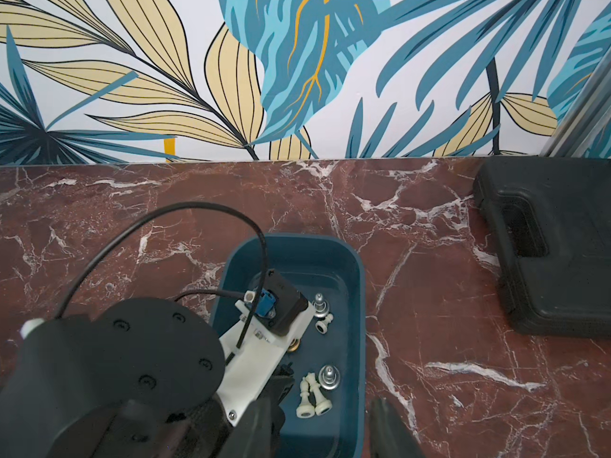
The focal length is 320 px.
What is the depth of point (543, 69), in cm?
46.2
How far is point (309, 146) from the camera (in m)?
0.57
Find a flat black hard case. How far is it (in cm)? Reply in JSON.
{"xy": [582, 259], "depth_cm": 36.8}
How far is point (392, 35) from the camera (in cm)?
43.1
